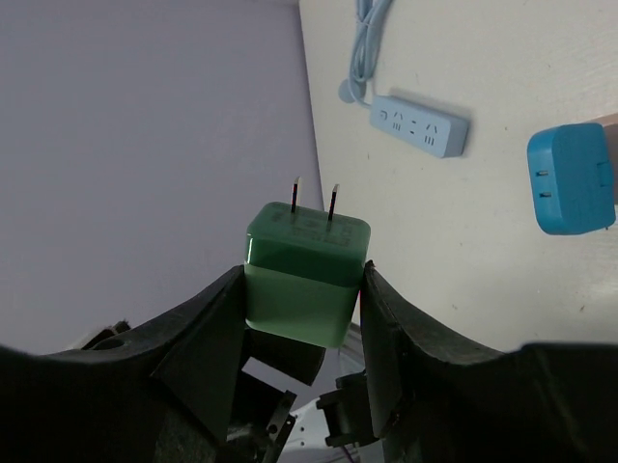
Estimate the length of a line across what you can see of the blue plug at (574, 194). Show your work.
Physical span ~ 6.3 cm
Edge pixels: (564, 125), (580, 234)
Apparent span = sqrt((580 - 564)**2 + (234 - 125)**2) = 110 px
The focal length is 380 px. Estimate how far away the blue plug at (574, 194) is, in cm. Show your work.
Depth = focal length * physical span / apparent span = 380 * 6.3 / 110 = 21.8 cm
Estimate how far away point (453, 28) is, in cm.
42.0
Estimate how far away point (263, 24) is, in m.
0.82
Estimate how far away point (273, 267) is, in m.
0.13
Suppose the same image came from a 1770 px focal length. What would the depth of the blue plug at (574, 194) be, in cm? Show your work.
Depth = focal length * physical span / apparent span = 1770 * 6.3 / 110 = 101.4 cm
